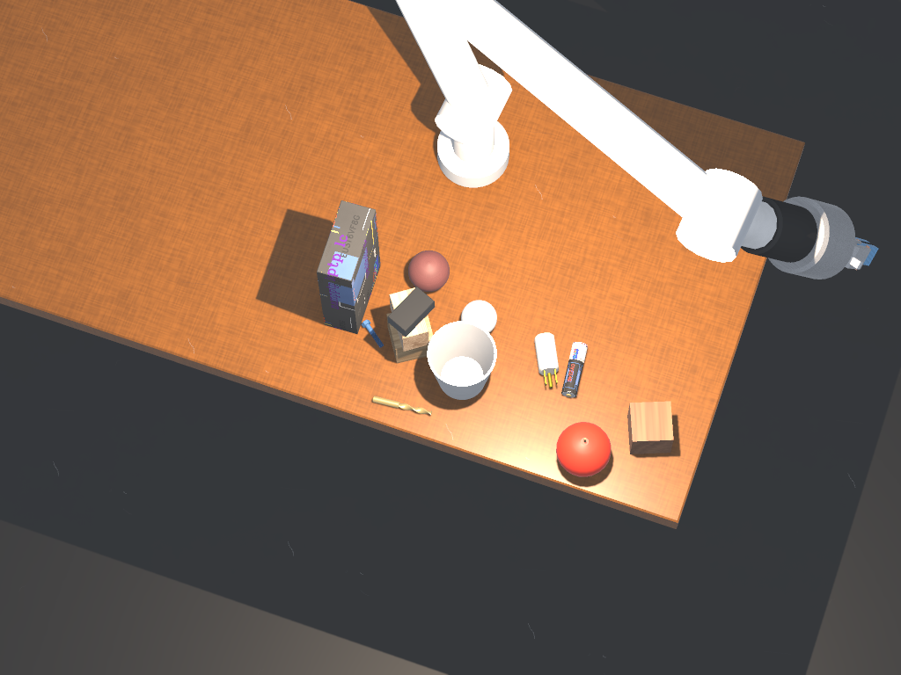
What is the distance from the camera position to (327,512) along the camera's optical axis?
12.129 feet

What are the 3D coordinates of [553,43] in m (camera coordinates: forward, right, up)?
(3.970, 0.164, 0.471)

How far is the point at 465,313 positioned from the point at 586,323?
0.149 m

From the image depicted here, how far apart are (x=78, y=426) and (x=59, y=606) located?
27.8 centimetres

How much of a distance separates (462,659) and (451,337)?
850mm

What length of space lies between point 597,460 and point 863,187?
3.896 feet

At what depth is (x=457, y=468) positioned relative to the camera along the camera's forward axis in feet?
12.204

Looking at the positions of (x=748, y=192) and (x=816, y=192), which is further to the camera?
(x=816, y=192)

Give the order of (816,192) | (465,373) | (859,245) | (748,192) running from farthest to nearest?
(816,192), (465,373), (859,245), (748,192)

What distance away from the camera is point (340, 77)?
3087 mm

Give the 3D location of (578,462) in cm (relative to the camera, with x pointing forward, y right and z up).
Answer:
(285.6, 14.7, -14.4)

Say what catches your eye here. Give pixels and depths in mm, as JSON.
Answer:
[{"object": "block", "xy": [650, 427], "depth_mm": 2873}, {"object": "ball", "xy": [428, 271], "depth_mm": 2943}]

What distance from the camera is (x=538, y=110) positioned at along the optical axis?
10.072ft

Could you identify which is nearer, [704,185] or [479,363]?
[704,185]

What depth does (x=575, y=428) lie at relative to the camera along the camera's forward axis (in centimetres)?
286.7

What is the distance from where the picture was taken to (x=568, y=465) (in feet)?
9.395

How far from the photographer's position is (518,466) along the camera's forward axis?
2.907m

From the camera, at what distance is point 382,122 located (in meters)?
3.065
